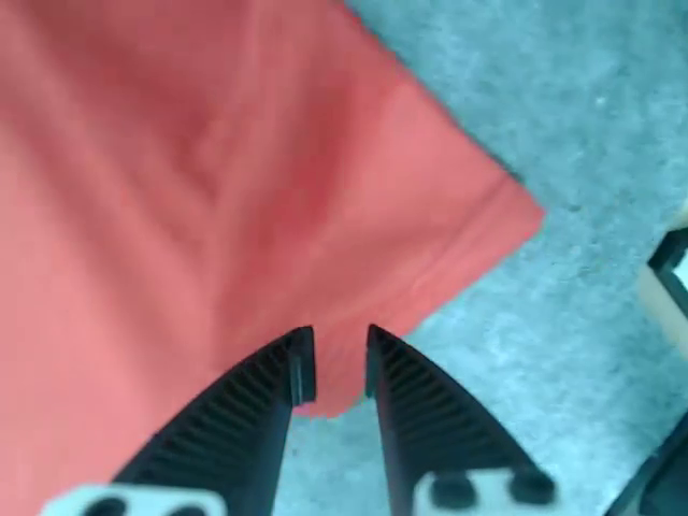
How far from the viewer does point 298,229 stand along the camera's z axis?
0.16 m

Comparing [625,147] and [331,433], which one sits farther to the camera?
[331,433]

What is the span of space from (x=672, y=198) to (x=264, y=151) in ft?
0.43

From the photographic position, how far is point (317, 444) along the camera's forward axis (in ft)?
0.66

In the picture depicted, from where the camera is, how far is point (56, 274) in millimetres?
167

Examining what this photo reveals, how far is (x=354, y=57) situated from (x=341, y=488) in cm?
17.2

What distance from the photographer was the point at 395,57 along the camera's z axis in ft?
0.46

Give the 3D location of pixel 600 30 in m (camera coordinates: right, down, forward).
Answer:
(0.073, -0.065, 0.138)

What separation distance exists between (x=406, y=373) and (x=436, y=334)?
7.1 centimetres

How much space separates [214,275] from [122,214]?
3.5 centimetres

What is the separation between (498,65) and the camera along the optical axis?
0.14 m

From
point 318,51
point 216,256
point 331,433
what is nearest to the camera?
point 318,51

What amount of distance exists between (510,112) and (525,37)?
21 millimetres

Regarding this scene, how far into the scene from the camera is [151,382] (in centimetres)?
18.6

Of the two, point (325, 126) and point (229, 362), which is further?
point (229, 362)

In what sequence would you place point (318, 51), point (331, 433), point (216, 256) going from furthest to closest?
point (331, 433), point (216, 256), point (318, 51)

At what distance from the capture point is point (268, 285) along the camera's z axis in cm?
17.0

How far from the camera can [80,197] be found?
0.16m

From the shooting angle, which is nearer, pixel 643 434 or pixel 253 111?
pixel 253 111

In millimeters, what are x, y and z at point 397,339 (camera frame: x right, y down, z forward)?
(14, 21, 126)

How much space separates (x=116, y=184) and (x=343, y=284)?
0.264 ft

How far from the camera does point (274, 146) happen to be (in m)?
0.15

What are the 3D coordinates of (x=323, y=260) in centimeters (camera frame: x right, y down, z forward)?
(-0.7, 0.0, 16.6)
